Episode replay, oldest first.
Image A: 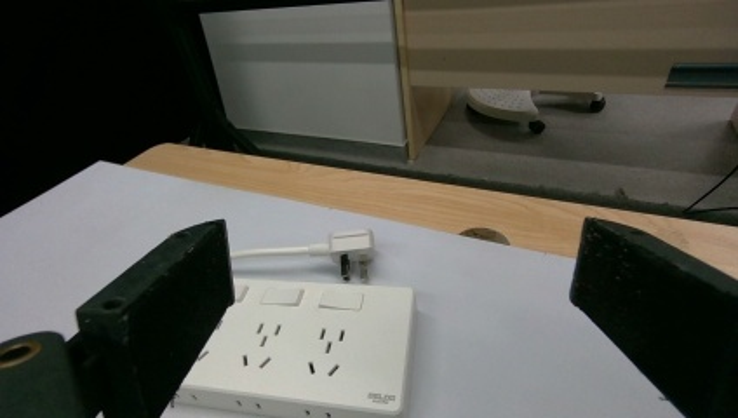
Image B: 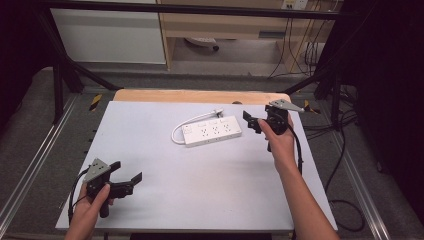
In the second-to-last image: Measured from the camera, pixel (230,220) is 39.3 centimetres away.
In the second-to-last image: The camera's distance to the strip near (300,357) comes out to 22.7 centimetres.
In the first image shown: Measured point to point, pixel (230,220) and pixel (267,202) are 4.2 centimetres apart.
